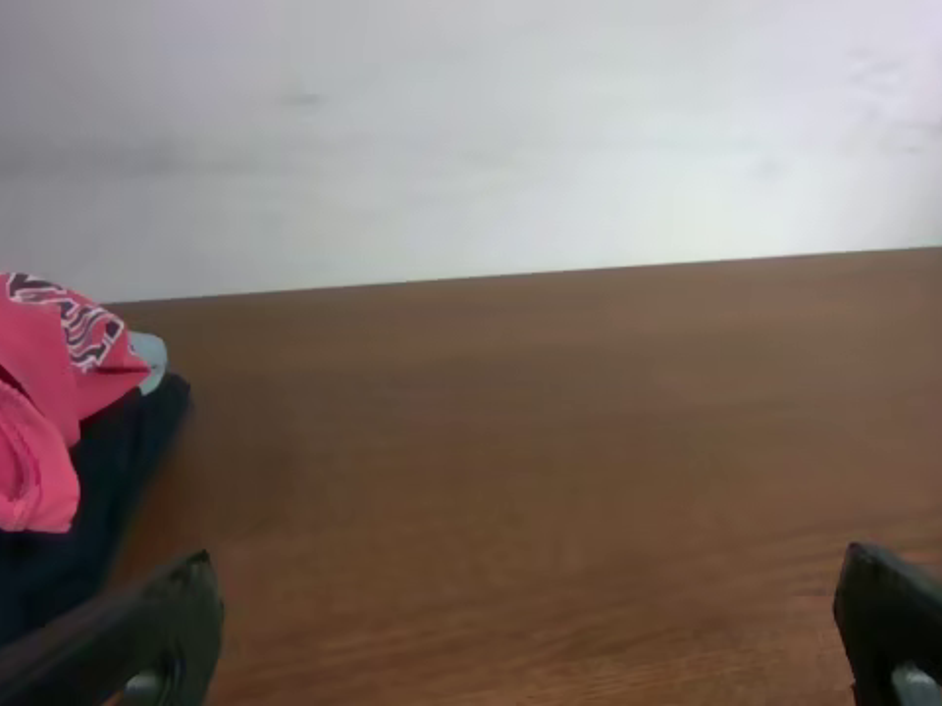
how far r the fingers from the navy garment @ 32,575
Report lengths in mm.
About 281 millimetres straight-line.

